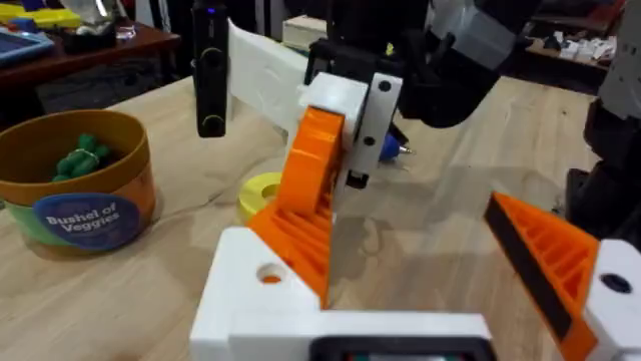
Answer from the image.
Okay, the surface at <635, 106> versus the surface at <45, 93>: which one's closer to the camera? the surface at <635, 106>
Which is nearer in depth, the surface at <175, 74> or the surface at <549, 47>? the surface at <549, 47>
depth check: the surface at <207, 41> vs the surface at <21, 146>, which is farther the surface at <21, 146>
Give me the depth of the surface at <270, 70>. ~276 millimeters
